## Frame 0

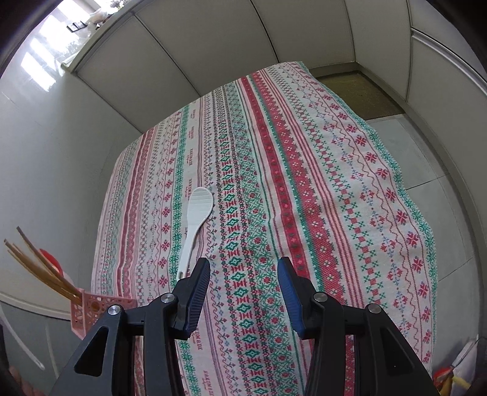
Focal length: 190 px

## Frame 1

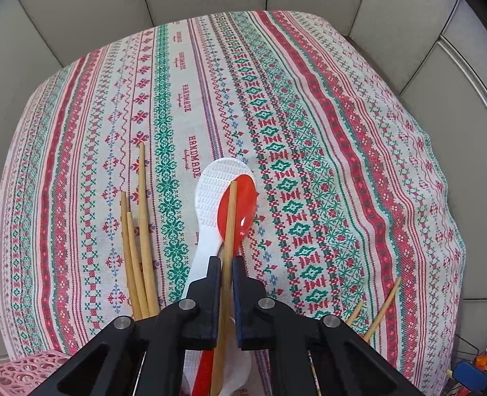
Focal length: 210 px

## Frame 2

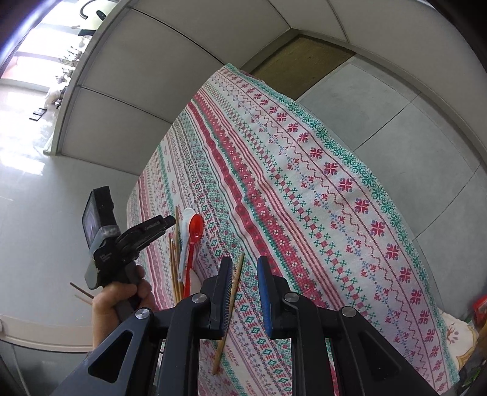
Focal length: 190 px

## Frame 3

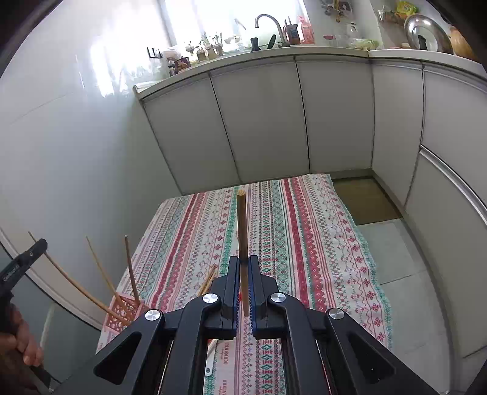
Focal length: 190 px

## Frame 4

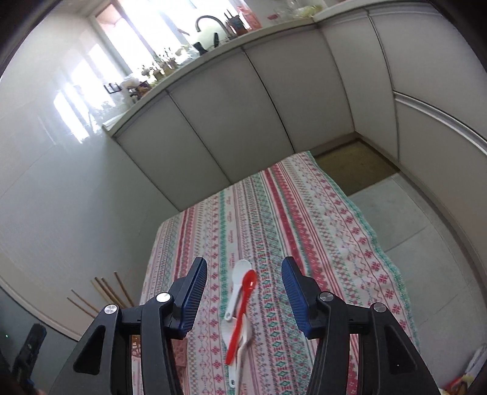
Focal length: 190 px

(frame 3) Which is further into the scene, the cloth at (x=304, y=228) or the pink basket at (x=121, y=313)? The cloth.
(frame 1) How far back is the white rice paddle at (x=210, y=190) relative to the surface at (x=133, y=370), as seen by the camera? 11.3 centimeters.
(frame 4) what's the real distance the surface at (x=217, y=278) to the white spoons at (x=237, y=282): 6.2 centimeters.
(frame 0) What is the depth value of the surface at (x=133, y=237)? 31.1 centimeters.
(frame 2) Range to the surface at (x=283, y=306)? 7.6 centimeters.
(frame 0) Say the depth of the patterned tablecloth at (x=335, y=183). 19.9 centimeters.
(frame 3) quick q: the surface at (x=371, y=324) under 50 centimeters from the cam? Yep.
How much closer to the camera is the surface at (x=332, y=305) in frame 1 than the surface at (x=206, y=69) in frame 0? 50.3 centimeters.
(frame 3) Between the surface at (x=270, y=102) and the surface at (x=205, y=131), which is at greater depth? The surface at (x=205, y=131).
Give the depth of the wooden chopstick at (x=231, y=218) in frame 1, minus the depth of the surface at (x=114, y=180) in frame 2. -73.2 centimeters.
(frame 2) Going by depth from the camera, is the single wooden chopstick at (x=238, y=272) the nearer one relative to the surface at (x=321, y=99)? Yep.
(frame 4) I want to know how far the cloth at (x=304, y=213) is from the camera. 39.9 centimeters.
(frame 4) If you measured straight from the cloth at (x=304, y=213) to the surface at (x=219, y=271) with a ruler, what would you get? 23.1 centimeters.
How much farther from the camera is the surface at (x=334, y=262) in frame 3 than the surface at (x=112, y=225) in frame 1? 19.1 centimeters.
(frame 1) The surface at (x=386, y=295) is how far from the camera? 13.5 centimeters.
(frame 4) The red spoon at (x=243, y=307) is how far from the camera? 31.6 centimeters.
